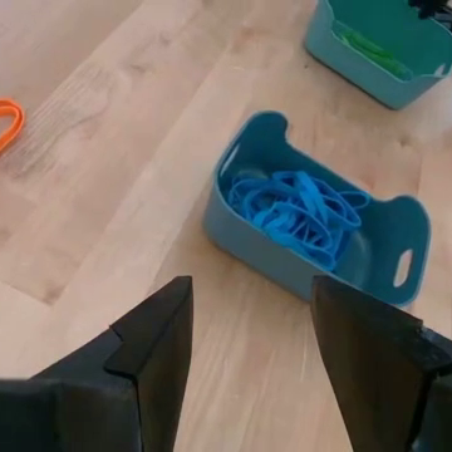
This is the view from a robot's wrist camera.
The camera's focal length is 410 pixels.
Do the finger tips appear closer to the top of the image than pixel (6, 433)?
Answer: Yes.
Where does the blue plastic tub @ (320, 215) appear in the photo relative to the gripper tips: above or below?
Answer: In the photo, the blue plastic tub @ (320, 215) is above the gripper tips.
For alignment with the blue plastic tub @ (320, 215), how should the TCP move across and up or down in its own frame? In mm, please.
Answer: It's 66 millimeters right and 37 millimeters down in the gripper's frame.
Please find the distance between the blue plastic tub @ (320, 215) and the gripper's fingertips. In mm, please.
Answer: It's 204 millimeters.
